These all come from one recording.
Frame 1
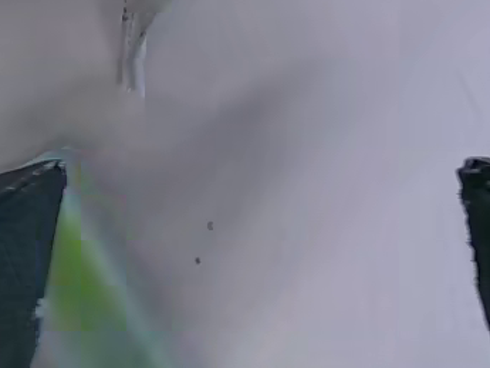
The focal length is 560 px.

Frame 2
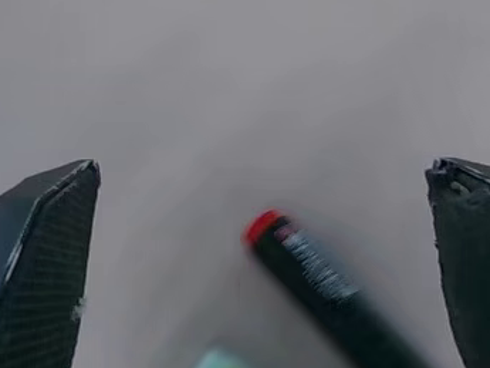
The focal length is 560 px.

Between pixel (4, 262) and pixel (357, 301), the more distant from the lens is pixel (357, 301).
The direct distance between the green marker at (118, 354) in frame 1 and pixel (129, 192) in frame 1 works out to 0.03 m.
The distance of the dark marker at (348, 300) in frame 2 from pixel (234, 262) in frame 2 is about 0.03 m.
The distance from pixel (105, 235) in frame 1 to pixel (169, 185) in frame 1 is 0.02 m.
